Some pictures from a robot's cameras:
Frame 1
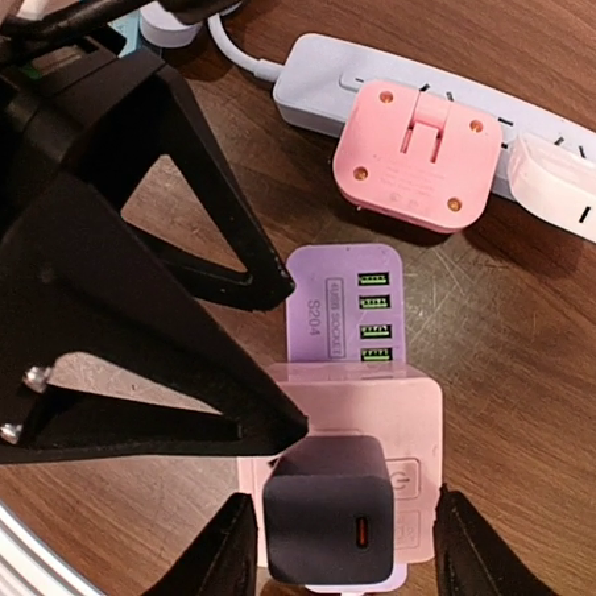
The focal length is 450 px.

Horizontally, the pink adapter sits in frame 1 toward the right.
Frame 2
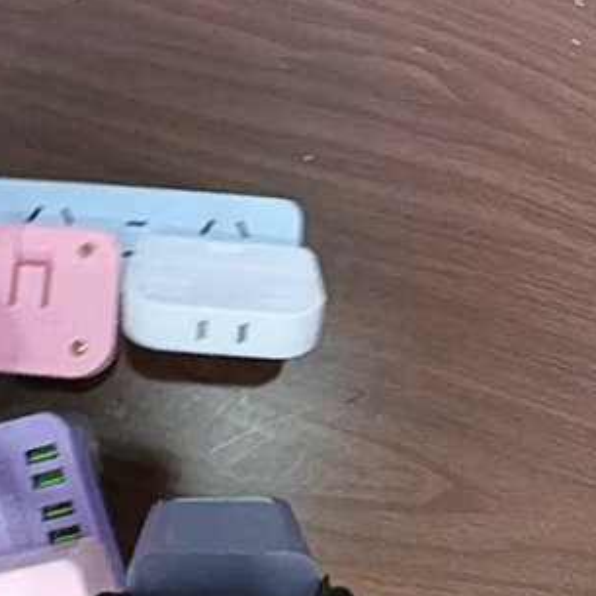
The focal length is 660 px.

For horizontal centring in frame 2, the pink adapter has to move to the right.
